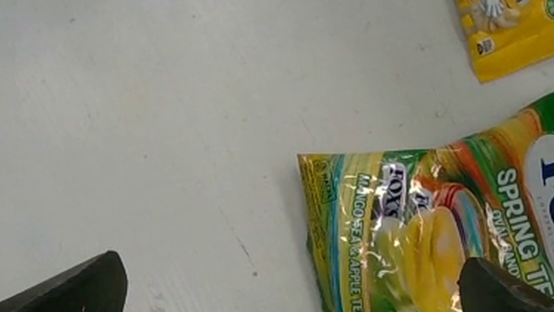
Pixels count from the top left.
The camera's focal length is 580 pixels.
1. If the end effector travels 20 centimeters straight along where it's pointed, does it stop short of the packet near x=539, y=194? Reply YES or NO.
NO
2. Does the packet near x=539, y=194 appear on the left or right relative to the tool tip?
I'm going with right.
